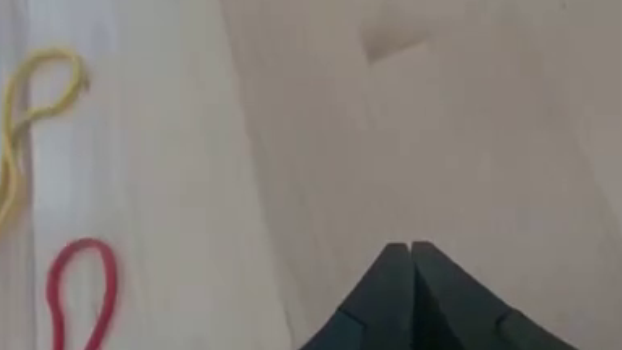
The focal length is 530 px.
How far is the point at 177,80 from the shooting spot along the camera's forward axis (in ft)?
0.663

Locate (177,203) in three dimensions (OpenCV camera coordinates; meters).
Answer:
(-0.045, 0.010, 0.184)

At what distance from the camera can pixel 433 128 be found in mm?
155

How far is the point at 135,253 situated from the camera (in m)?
0.184

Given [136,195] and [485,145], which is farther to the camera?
[136,195]

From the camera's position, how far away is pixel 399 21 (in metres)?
0.171

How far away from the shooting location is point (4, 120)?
23.0cm

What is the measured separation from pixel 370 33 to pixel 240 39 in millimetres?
50

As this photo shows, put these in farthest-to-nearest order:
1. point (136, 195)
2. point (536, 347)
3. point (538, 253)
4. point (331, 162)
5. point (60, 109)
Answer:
point (60, 109), point (136, 195), point (331, 162), point (538, 253), point (536, 347)

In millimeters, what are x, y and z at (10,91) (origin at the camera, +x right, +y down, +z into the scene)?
(-127, -35, 236)

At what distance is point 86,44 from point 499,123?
17.3 cm

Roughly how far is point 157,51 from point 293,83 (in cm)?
6.4

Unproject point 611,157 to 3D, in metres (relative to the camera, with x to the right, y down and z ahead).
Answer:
(0.079, -0.005, 0.132)

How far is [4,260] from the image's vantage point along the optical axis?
0.681 feet

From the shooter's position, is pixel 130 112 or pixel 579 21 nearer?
pixel 579 21

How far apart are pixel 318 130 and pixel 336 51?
29 millimetres

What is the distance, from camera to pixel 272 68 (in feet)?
0.610

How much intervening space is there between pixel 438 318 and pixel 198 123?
0.441ft

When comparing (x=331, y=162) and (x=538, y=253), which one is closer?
(x=538, y=253)

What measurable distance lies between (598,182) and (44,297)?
0.607 ft

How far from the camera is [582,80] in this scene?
0.464 ft

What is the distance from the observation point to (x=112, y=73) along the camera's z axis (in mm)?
217

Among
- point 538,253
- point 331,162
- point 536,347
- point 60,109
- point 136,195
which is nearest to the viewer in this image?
point 536,347
